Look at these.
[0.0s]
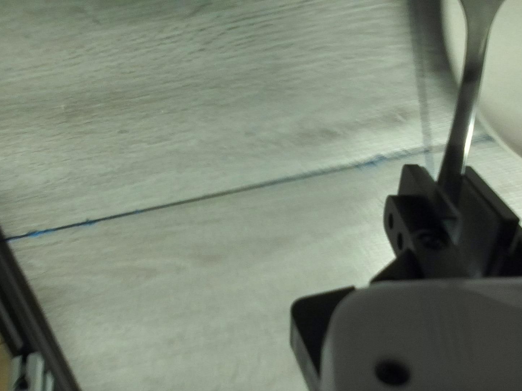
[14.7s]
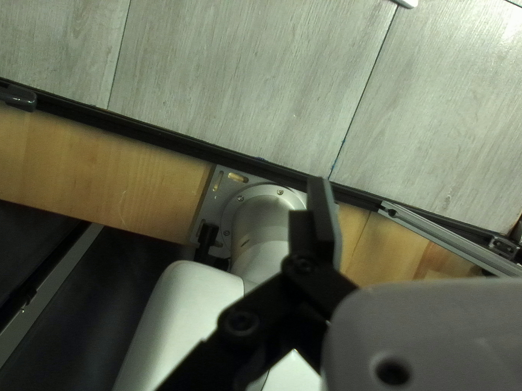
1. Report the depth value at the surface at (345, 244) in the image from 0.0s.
306 mm.
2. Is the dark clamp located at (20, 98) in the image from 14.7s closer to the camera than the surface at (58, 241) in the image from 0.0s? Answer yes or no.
No.
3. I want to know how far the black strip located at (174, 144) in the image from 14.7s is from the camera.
502 mm.
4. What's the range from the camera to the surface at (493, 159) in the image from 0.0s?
289 mm.
